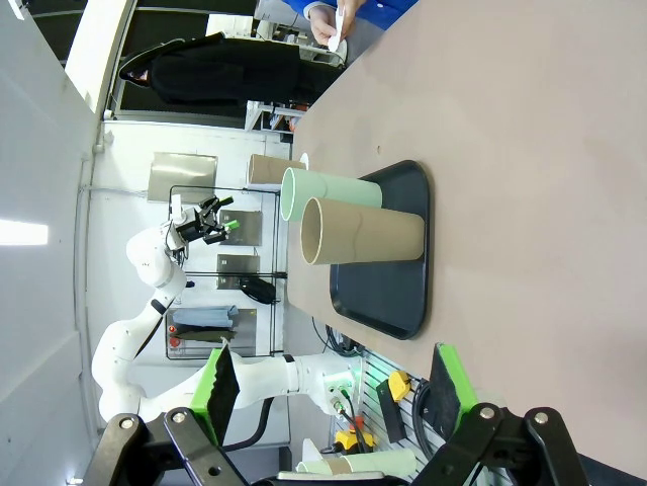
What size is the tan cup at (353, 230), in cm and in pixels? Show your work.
True size ~ 16.8 cm
Edges: (301, 230), (425, 230)
Size in the image = 425 - 301 = 124 px
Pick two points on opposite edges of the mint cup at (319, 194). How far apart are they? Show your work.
True size ~ 17.0 cm
Edges: (281, 194), (381, 194)
Size in the image = 381 - 281 = 100 px
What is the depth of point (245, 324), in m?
4.26
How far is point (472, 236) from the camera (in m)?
0.41
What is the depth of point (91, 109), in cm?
324.9
